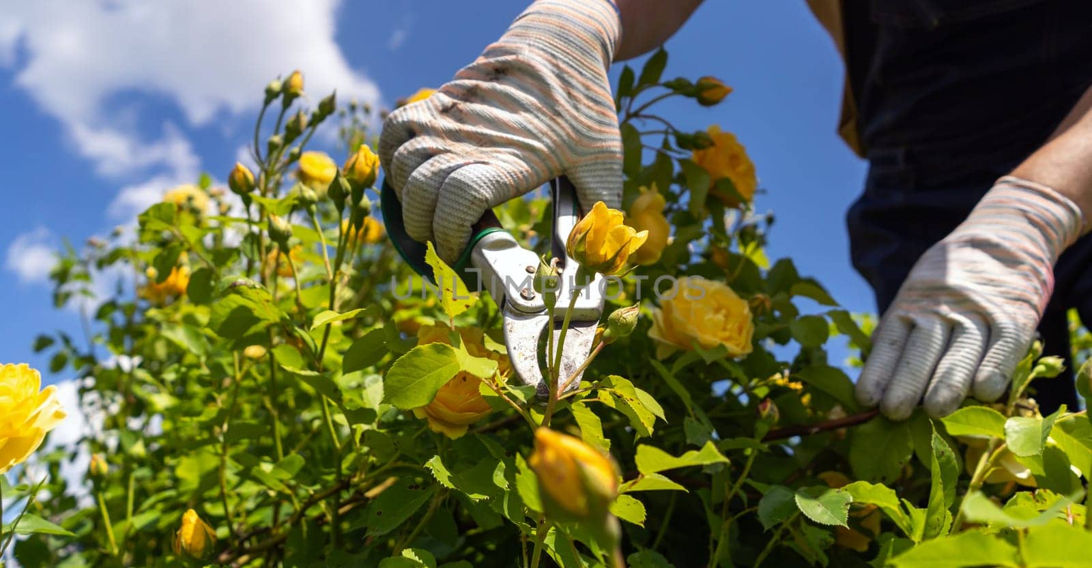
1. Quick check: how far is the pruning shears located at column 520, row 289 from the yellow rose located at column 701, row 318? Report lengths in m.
~0.171 meters.
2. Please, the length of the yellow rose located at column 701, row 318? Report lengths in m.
~0.073 meters.
